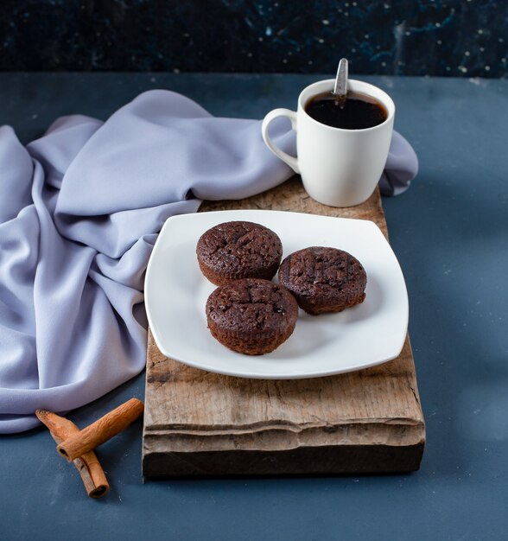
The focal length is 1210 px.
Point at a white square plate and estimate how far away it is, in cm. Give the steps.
Location: (310, 332)
Endpoints: (147, 290), (406, 308)
Size in the image = √((406 − 147)² + (308 − 290)²) = 260 px
True size ≈ 20.2 cm
Distance = focal length × true size ÷ size in the image = 1210 × 20.2 ÷ 260 = 94.0 cm
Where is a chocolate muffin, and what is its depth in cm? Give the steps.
Location: (251, 315)
Endpoints: (206, 314), (297, 316)
Size in the image = √((297 − 206)² + (316 − 314)²) = 91 px
True size ≈ 6.8 cm
Distance = focal length × true size ÷ size in the image = 1210 × 6.8 ÷ 91 = 90.4 cm
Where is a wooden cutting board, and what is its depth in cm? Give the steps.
Location: (282, 408)
Endpoints: (145, 431), (415, 374)
Size in the image = √((415 − 145)² + (431 − 374)²) = 276 px
True size ≈ 20.4 cm
Distance = focal length × true size ÷ size in the image = 1210 × 20.4 ÷ 276 = 89.4 cm
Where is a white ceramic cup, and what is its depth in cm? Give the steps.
Location: (336, 149)
Endpoints: (298, 98), (374, 187)
Size in the image = √((374 − 298)² + (187 − 98)²) = 117 px
True size ≈ 10.3 cm
Distance = focal length × true size ÷ size in the image = 1210 × 10.3 ÷ 117 = 106.5 cm
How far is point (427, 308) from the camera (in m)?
1.039
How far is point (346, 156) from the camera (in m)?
1.044
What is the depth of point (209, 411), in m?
0.895
